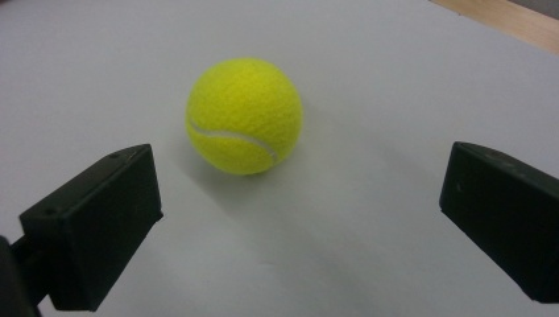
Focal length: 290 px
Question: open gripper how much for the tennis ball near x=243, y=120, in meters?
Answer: 0.061 m

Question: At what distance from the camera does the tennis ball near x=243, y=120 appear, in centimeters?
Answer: 13.7 cm

